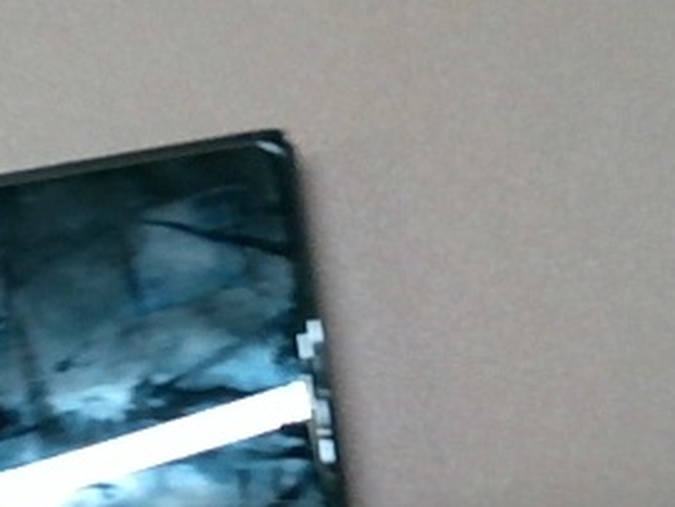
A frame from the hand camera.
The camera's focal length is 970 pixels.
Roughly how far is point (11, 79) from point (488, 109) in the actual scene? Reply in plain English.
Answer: The straight-line distance between point (11, 79) and point (488, 109) is 83 millimetres.
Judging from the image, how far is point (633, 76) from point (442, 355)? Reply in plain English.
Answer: The distance from point (633, 76) to point (442, 355) is 57 millimetres.
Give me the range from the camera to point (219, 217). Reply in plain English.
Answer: From the look of it, point (219, 217) is 154 millimetres from the camera.
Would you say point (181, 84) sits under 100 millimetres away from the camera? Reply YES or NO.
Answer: NO
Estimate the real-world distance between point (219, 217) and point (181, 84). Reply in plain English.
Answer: Taking depth into account, point (219, 217) and point (181, 84) are 30 millimetres apart.
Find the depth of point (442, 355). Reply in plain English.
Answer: The photo places point (442, 355) at a depth of 159 millimetres.
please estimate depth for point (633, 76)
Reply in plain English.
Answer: The distance from the camera to point (633, 76) comes out to 172 millimetres.
